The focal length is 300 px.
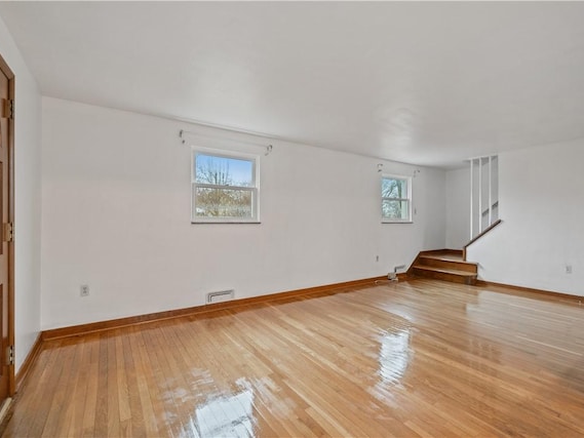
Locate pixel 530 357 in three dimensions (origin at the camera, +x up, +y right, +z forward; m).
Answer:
(-1.19, 2.04, 2.49)

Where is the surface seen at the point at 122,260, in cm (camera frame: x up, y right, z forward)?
(-45, -184, 338)

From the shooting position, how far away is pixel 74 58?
2334 millimetres

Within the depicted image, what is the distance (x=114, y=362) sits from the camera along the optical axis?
2523mm

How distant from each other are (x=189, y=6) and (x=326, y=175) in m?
3.58

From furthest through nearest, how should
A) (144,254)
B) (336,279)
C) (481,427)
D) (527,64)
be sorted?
1. (336,279)
2. (144,254)
3. (527,64)
4. (481,427)

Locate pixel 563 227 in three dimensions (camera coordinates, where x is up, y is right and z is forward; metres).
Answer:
(-0.13, 4.19, 4.46)

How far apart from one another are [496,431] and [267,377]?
1.45 meters

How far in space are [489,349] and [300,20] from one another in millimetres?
3071

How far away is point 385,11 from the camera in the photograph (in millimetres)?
1691

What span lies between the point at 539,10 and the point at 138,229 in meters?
3.84

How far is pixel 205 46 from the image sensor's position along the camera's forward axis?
2101mm

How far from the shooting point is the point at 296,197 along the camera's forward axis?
4709mm

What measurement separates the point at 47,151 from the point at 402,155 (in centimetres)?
509

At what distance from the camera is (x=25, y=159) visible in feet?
7.88

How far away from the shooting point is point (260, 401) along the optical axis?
194 centimetres

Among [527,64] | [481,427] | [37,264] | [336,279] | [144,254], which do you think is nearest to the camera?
[481,427]

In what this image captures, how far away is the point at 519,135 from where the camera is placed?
4161 millimetres

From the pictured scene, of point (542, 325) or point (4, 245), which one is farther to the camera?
point (542, 325)

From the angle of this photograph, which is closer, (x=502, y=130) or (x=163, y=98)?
(x=163, y=98)

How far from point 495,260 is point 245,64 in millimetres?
5323

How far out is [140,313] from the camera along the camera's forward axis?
3.46 meters

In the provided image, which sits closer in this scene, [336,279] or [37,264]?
[37,264]
